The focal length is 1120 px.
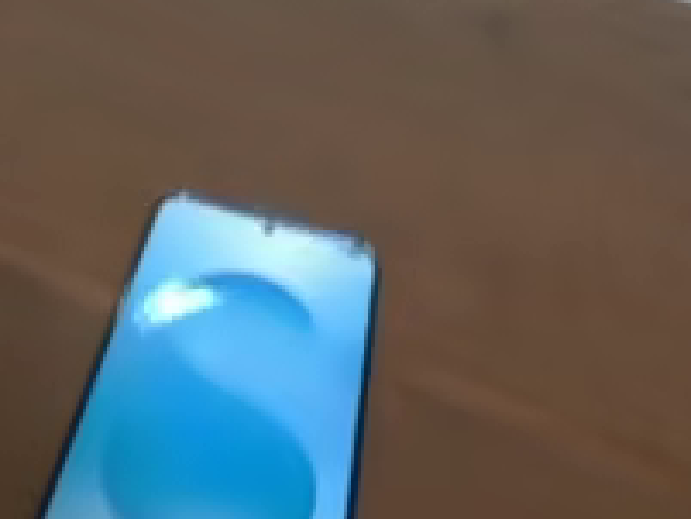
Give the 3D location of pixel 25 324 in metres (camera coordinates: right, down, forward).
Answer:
(-0.091, 0.018, 0.316)

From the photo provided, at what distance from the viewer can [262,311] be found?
0.336 metres

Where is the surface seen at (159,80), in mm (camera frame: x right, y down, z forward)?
(-71, -68, 420)

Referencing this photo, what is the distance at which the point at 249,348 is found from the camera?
1.059 feet

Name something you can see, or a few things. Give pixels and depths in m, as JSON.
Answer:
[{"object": "phone", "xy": [211, 462], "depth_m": 0.292}]

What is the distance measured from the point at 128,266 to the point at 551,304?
0.476 ft

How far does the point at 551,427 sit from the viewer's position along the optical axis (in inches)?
13.75

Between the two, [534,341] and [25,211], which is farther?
[534,341]

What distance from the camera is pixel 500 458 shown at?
334 millimetres

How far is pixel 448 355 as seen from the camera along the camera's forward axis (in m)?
0.358

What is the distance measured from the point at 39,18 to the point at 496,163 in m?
0.189

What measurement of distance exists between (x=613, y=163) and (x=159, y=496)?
0.866ft

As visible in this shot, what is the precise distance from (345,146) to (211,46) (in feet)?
0.242

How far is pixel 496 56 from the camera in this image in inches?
19.83

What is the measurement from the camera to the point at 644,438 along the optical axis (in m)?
0.358

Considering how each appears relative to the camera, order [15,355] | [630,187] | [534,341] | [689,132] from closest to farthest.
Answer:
[15,355]
[534,341]
[630,187]
[689,132]

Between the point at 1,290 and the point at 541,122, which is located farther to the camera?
the point at 541,122

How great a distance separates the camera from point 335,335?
33.8cm
